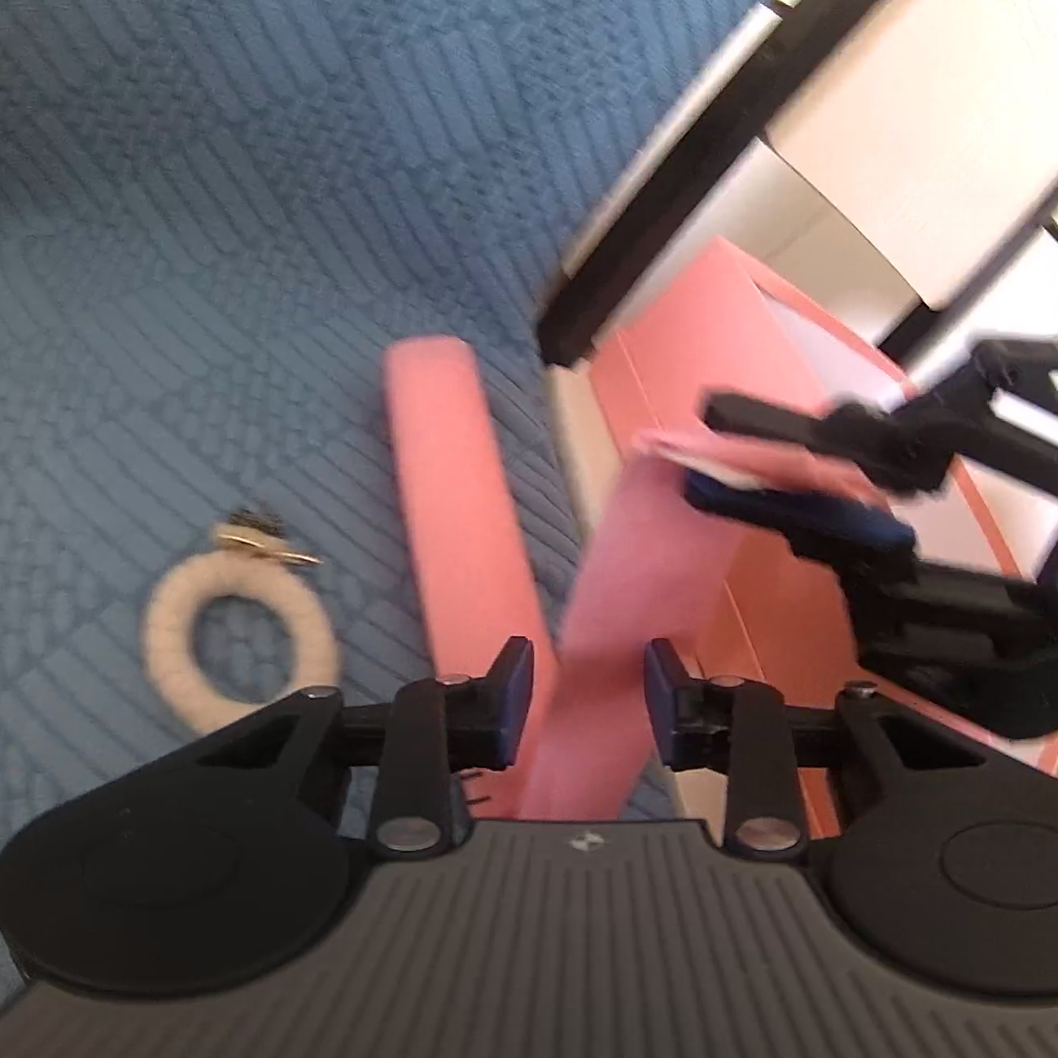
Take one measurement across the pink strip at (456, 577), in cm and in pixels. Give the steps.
Real size ≈ 4.2 cm
Opposite edges: (418, 588), (527, 559)
Size in pixels = √((527 − 418)² + (588 − 559)²) = 113 px
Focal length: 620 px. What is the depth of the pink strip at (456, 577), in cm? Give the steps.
Depth = focal length × real size / size in pixels = 620 × 4.2 / 113 = 23.0 cm
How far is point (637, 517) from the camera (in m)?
0.15
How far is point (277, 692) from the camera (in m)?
0.17
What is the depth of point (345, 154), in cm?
23.6
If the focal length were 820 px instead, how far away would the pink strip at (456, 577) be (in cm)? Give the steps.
Depth = focal length × real size / size in pixels = 820 × 4.2 / 113 = 30.5 cm
